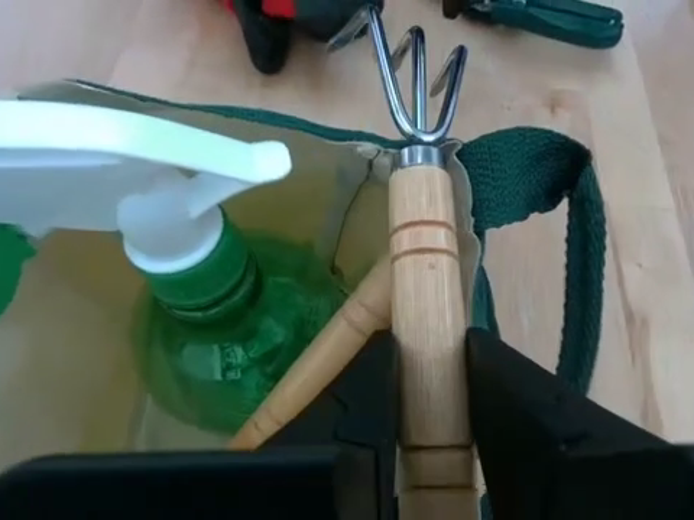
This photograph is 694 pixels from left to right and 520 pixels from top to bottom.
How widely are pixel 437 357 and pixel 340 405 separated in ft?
0.10

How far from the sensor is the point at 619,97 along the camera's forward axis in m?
0.33

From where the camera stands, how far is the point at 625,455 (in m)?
0.04

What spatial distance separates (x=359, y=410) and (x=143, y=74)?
0.33 meters

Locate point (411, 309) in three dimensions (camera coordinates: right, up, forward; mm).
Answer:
(14, -11, 100)

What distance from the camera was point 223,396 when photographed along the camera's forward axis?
17.7cm

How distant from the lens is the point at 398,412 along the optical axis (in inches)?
3.68

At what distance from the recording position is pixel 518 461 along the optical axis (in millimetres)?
67

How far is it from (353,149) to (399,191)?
5.6 centimetres

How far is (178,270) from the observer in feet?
0.45

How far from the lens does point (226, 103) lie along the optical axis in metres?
0.32

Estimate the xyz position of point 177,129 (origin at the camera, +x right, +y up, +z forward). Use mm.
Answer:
(-40, 31, 114)

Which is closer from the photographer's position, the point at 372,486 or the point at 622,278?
the point at 372,486

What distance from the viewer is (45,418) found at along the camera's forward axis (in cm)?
21.9

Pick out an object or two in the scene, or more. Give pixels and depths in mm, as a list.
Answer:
- hand rake [424,217]: 108 mm
- green spray bottle [204,312]: 158 mm

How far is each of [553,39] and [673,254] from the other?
0.627ft

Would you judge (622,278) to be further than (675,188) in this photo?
No

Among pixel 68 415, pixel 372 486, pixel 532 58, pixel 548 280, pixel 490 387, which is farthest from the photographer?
pixel 532 58
